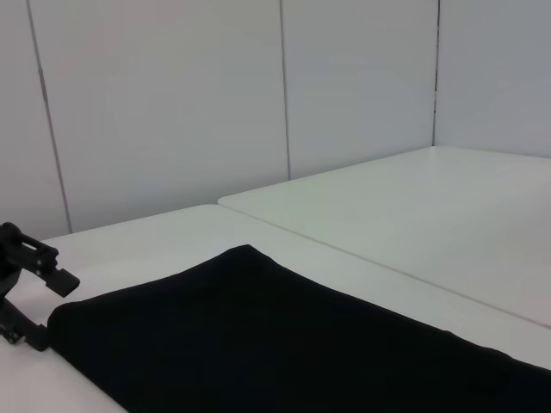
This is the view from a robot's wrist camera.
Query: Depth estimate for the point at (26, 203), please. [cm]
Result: Approx. 75.6 cm.
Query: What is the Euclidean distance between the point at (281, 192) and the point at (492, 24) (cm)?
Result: Approx. 53.9 cm.
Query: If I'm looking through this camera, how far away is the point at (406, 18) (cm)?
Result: Approx. 105.7 cm.
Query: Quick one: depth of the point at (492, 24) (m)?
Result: Approx. 1.021 m.
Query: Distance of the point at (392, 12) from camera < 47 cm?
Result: No.
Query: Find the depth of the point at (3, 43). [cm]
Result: Approx. 69.8 cm.
